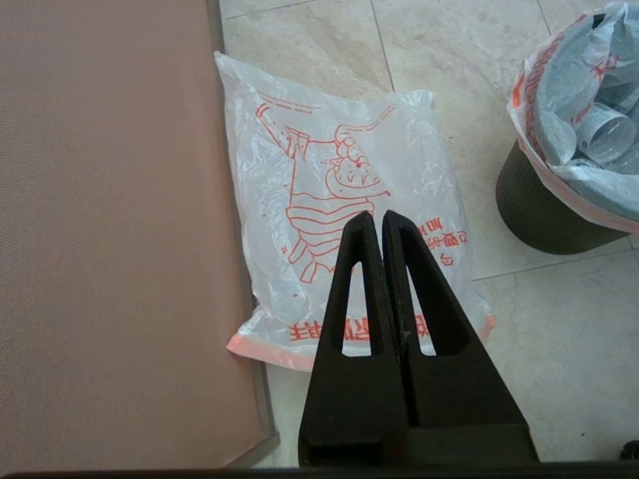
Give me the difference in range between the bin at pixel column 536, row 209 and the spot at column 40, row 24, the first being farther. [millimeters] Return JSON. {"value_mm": 253}
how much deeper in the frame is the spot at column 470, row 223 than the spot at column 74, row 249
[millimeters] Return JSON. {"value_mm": 392}
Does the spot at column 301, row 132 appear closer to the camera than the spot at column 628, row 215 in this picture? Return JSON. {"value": false}
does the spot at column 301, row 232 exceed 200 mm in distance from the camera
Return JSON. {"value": true}
